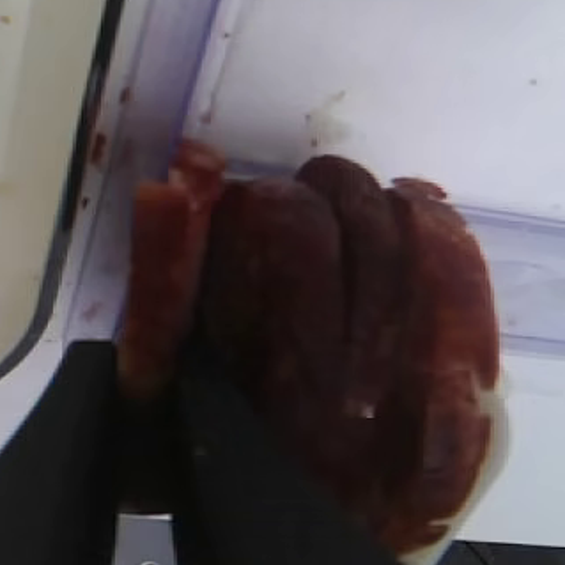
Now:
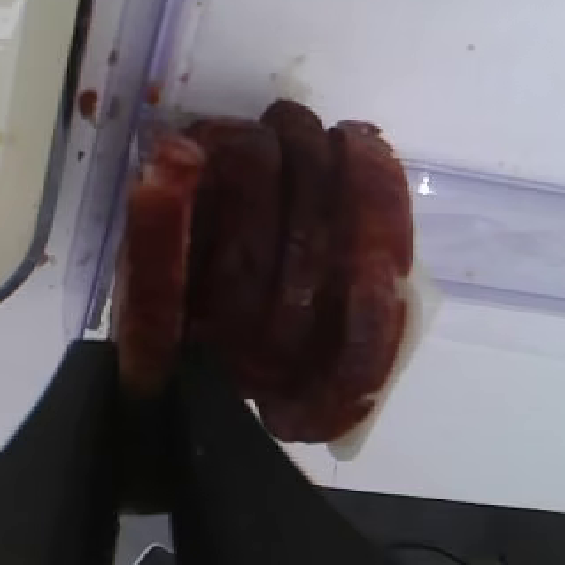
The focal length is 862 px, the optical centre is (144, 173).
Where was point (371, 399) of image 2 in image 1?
[445, 524]
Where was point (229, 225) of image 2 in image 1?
[280, 328]
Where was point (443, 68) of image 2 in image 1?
[501, 105]
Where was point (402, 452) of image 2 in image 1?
hidden
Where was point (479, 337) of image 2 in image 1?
[517, 385]
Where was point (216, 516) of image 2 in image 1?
on the gripper
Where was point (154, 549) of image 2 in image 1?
out of view
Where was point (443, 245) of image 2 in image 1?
hidden
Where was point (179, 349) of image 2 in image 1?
on the gripper
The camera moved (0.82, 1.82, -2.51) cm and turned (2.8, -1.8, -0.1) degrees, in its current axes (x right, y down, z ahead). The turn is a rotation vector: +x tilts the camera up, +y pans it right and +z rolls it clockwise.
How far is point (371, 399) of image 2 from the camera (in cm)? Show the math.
Match in image 1: (445, 524)
Lens distortion: small
With the camera's turn undone = (445, 524) rotated by (-2.8, 1.8, 0.1) degrees = (482, 579)
Parallax in y = 579 - 399 = 180 px
Pixels from centre = 579 - 173 = 406 px
Depth = (focal length * move down - pixels from centre * move ahead) / parallax = (862 * 1.82 - 406 * (-2.51)) / 180 = (1568.84 - (-1019.06)) / 180 = 2587.9 / 180 = 14.4 cm
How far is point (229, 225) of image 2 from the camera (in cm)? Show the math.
Match in image 1: (280, 328)
Lens distortion: small
With the camera's turn undone = (280, 328) rotated by (-2.8, 1.8, 0.1) degrees = (309, 373)
Parallax in y = 373 - 225 = 148 px
Pixels from centre = 373 - 173 = 200 px
Depth = (focal length * move down - pixels from centre * move ahead) / parallax = (862 * 1.82 - 200 * (-2.51)) / 148 = (1568.84 - (-502)) / 148 = 2070.84 / 148 = 14.0 cm
